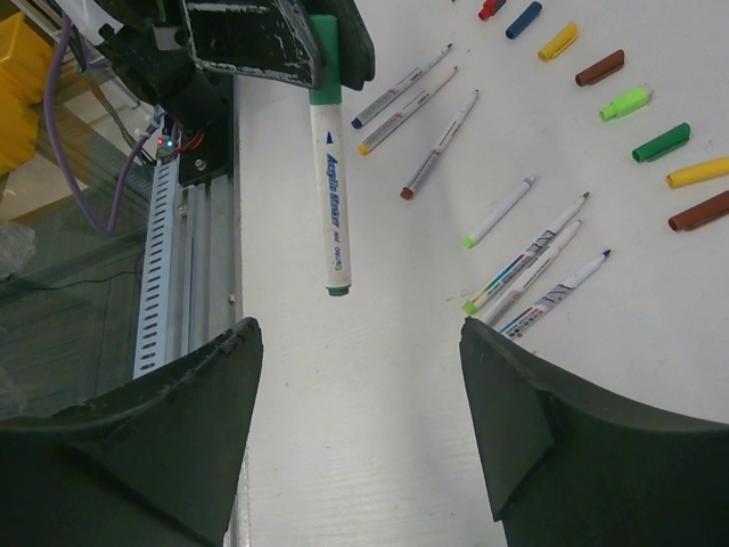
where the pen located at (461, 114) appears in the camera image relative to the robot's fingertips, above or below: Above.
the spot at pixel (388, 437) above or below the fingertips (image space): Below.
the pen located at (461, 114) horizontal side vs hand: Right.
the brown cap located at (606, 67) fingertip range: 14.6 inches.
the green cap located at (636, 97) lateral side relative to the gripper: Right.
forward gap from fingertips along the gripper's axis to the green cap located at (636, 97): 10.2 inches.
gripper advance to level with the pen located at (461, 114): 11.9 inches.
